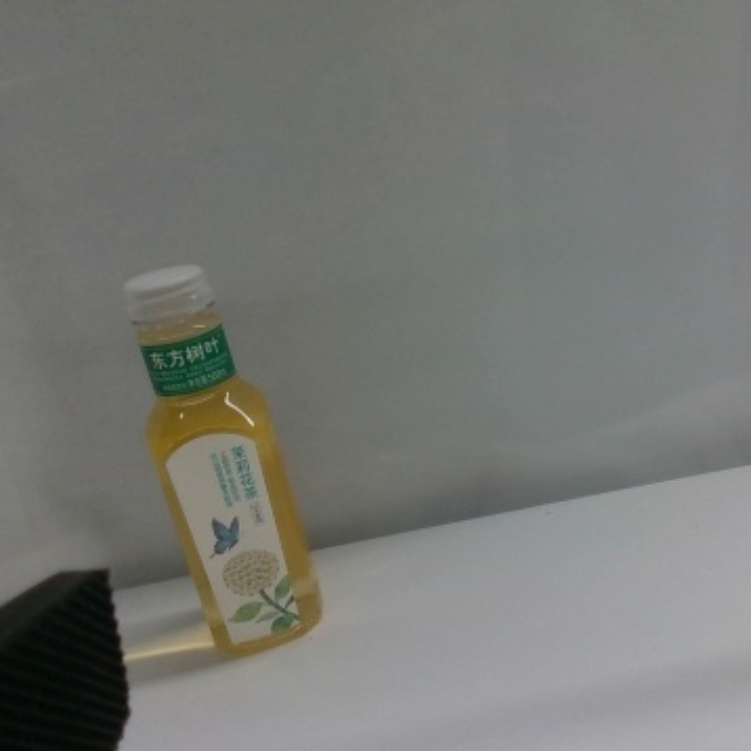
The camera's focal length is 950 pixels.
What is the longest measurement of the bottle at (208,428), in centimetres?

21.2 centimetres

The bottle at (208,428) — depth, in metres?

0.482 metres

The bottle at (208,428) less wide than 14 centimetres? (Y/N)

Y

